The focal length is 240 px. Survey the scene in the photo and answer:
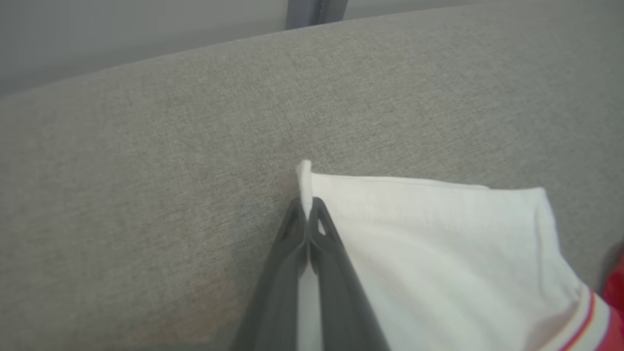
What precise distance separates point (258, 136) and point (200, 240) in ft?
0.173

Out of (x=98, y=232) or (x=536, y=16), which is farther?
(x=536, y=16)

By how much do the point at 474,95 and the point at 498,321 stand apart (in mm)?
127

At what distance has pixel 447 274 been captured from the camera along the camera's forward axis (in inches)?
4.13

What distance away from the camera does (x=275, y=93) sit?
124 mm

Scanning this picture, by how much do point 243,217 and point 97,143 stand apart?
7.3 cm

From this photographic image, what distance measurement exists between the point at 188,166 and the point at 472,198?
13.6 cm

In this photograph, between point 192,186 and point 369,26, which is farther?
point 369,26

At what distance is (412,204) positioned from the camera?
114 mm

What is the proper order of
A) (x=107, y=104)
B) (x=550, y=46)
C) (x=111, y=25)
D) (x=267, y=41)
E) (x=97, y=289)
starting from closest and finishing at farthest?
(x=97, y=289) < (x=107, y=104) < (x=267, y=41) < (x=550, y=46) < (x=111, y=25)

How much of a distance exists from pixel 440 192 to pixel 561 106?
137 millimetres

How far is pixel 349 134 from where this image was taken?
122 millimetres

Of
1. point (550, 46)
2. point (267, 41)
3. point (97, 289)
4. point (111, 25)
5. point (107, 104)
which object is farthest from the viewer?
point (111, 25)

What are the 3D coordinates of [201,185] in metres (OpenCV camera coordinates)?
(-0.047, -0.001, 0.102)

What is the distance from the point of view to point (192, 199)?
99 millimetres

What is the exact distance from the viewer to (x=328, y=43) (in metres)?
0.146

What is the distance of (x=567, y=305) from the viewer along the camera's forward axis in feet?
0.343

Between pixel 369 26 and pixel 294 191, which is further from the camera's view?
pixel 369 26

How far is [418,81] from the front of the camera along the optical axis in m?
0.145

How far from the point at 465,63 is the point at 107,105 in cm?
21.4

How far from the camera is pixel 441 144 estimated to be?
0.128 metres

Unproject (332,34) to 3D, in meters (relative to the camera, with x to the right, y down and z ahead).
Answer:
(0.013, -0.097, 0.150)

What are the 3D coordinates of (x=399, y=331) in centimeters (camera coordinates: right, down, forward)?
(3.5, 5.8, 9.4)
